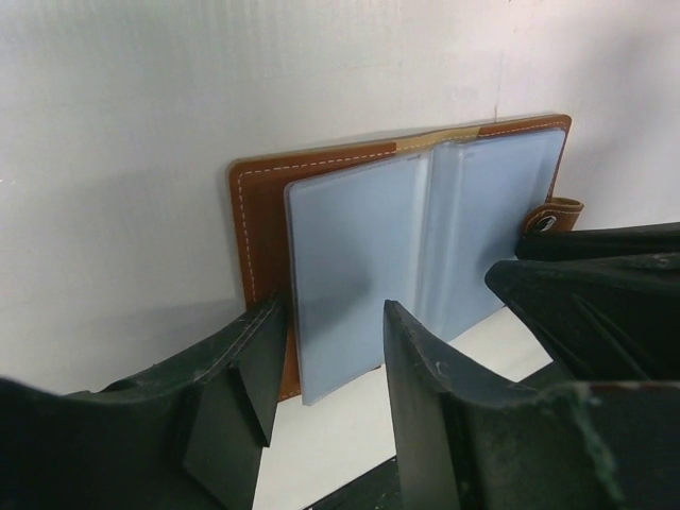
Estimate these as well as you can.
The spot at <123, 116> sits 10 centimeters from the camera.
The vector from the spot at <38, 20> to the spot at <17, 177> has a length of 4 centimeters.
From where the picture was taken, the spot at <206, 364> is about 8 centimeters away.
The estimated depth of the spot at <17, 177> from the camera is 10 centimeters.
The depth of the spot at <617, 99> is 21 centimeters.
